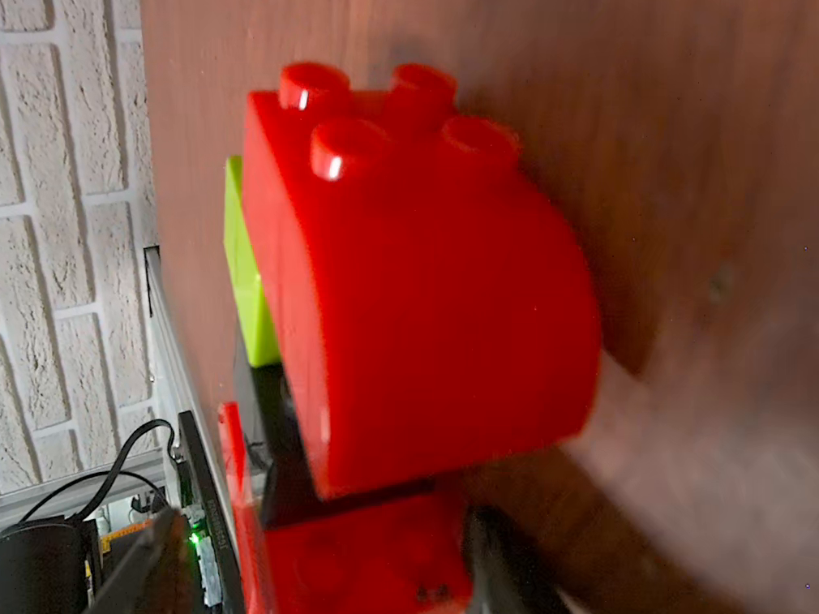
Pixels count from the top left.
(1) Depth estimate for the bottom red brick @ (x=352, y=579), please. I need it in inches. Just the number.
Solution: 3.2
